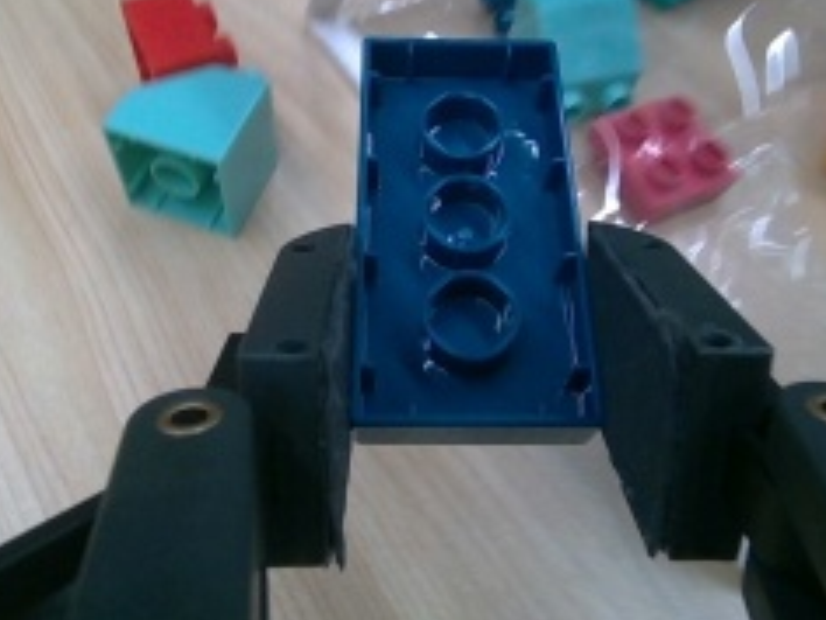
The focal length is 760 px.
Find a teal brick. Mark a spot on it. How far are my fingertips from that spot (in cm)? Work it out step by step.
Where the fingertips would meet: at (468, 276), depth ~ 11.2 cm
Teal brick: at (190, 127), depth ~ 18.2 cm
Ahead = object depth - fingertip depth = 18.2 - 11.2 = 7.0 cm
Right of the fingertips ~ -6.1 cm
Down from the fingertips ~ -3.1 cm
Total distance = sqrt(ahead**2 + right**2 + down**2) = sqrt(7.0**2 + (-6.1)**2 + (-3.1)**2) = 9.8 cm
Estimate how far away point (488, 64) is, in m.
0.142
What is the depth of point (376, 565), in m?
0.159
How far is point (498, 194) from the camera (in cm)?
11.0
